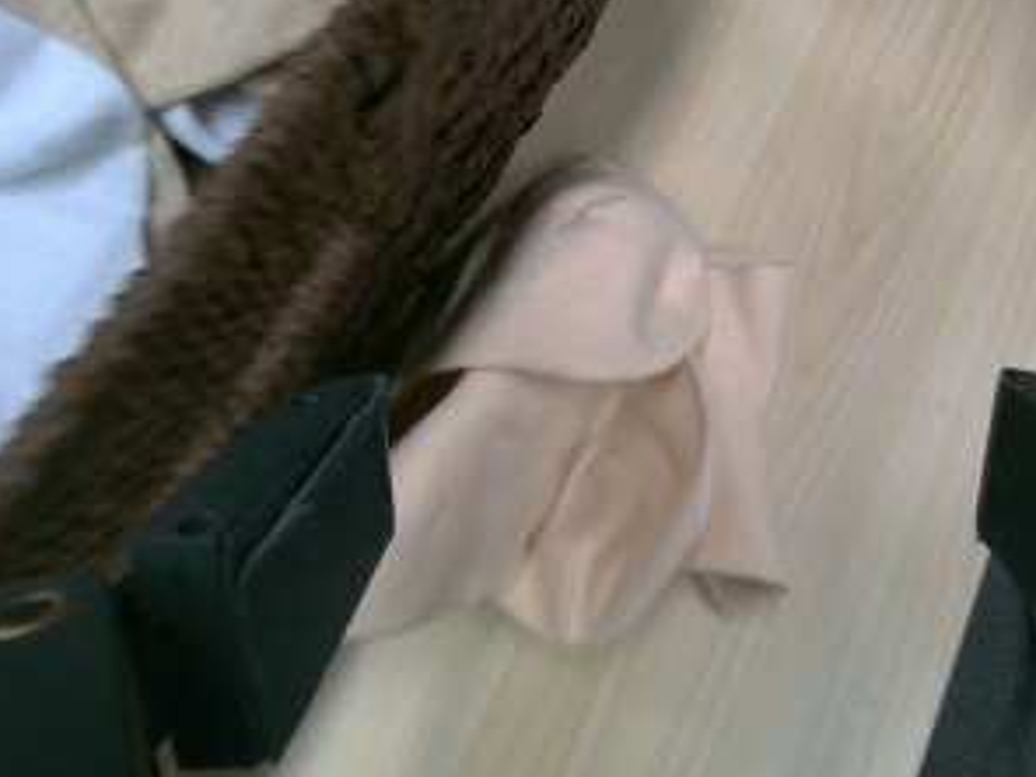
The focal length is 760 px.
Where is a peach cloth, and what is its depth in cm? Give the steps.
Location: (579, 474)
Edges: (566, 642), (590, 163)
Apparent span = √((590 - 566)² + (642 - 163)²) = 480 px
True span ≈ 12.0 cm
Distance = focal length · true span / apparent span = 760 · 12.0 / 480 = 19.0 cm
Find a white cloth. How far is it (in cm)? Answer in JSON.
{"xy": [8, 124], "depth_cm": 17.0}
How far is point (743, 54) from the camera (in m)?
0.23
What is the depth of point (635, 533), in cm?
18.7
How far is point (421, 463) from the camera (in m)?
0.16
